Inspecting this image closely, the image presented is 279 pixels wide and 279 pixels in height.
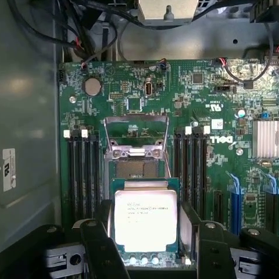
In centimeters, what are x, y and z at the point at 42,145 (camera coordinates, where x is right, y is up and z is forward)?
(-9.7, -0.6, 22.4)

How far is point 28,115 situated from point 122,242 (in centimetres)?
13.3

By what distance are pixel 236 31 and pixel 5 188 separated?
0.964 feet

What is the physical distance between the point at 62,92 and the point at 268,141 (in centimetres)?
24.1

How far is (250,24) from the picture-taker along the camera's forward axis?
0.279 meters

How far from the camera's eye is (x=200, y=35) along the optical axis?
27.9 centimetres

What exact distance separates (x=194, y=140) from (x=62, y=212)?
0.584ft

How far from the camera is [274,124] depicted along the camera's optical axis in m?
0.260

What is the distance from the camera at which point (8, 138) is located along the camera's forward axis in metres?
0.159

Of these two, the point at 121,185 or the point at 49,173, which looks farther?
the point at 49,173

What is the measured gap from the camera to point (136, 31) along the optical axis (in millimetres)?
278

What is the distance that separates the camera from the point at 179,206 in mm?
142

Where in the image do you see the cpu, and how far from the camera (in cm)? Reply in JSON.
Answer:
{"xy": [144, 218], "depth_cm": 13.8}

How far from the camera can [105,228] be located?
10.3 centimetres

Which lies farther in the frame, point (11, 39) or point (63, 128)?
point (63, 128)

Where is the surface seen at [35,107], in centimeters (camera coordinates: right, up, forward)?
(-9.7, 2.9, 20.6)

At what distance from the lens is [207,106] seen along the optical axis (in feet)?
0.882
